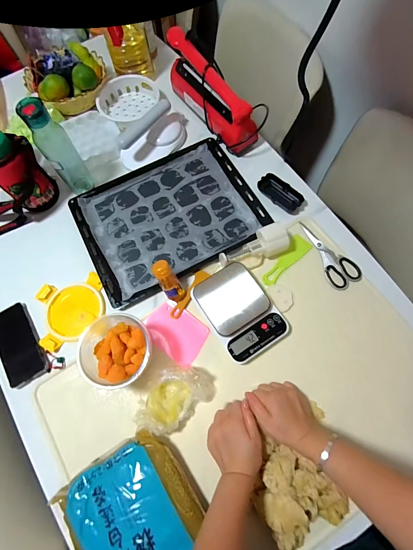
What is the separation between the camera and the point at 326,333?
59.3 cm

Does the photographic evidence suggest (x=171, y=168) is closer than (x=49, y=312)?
No

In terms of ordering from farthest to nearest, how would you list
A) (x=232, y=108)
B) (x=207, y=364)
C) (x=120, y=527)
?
(x=232, y=108) > (x=207, y=364) > (x=120, y=527)

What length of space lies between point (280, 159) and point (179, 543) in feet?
2.567

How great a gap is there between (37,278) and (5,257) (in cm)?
8.4

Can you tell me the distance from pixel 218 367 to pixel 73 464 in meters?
0.309

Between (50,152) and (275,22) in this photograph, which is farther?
(275,22)

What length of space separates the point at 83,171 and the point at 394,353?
30.34 inches

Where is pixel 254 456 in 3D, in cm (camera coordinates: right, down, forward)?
(7.6, 28.5, 46.2)

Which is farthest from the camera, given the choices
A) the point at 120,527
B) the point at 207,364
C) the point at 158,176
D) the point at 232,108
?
the point at 158,176

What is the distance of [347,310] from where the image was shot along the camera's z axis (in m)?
0.602

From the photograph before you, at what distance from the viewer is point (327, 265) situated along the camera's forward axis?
63.2 centimetres

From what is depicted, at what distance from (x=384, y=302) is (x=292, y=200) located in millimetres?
293

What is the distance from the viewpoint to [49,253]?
724 mm

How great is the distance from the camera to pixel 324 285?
618 millimetres

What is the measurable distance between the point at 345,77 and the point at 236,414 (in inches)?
39.74

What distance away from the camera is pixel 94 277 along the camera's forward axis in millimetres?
641

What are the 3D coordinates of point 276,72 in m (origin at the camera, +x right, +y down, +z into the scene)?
(0.202, -0.585, 0.849)

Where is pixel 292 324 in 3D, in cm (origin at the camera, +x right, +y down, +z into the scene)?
(17.5, 10.0, 59.7)

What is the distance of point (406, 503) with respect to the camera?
1.057 feet

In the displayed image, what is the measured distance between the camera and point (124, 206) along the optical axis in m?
0.703

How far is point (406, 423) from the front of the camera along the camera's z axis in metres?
0.525

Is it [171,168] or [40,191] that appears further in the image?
[171,168]
